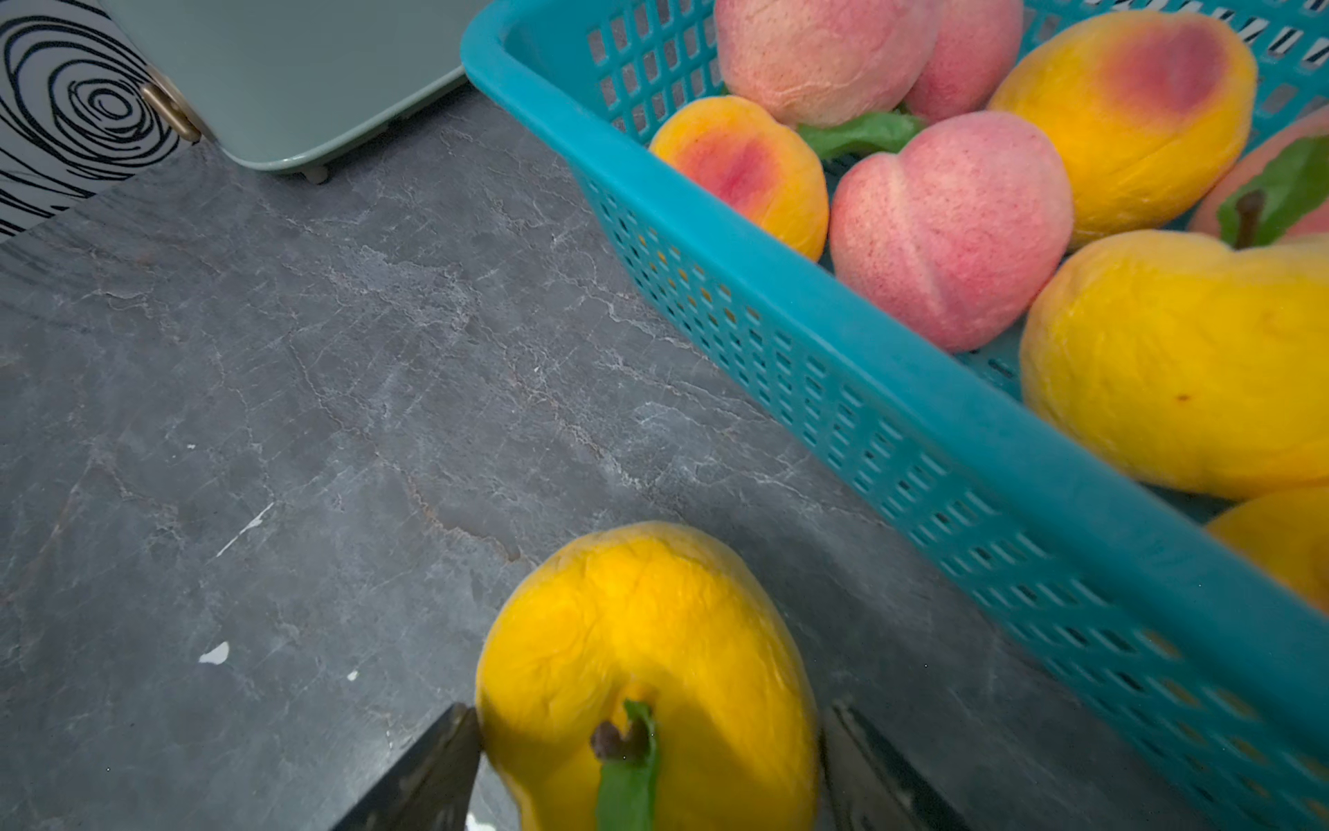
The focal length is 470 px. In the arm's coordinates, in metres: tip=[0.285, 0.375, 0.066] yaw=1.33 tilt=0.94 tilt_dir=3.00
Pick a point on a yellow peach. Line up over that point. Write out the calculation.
Yellow peach: at (642, 624)
Going straight down, the gripper lands at: (653, 678)
Offset right in the image ≈ -0.001 m
Offset up in the image ≈ 0.009 m
Image right, in the arm's axes = (cos(yaw), sin(yaw)) = (cos(1.33), sin(1.33)) = (0.238, 0.971)
Image up, in the arm's axes = (-sin(yaw), cos(yaw)) = (-0.971, 0.238)
Move = offset right × image right + offset up × image up = -0.001 × (0.238, 0.971) + 0.009 × (-0.971, 0.238) = (-0.009, 0.001) m
New position = tip + move = (0.285, 0.375) + (-0.009, 0.001) = (0.276, 0.376) m
Length of the move = √((-0.009)² + 0.001²) = 0.009 m
Lined up to begin with (within 0.02 m)? 0.009 < 0.02, so yes
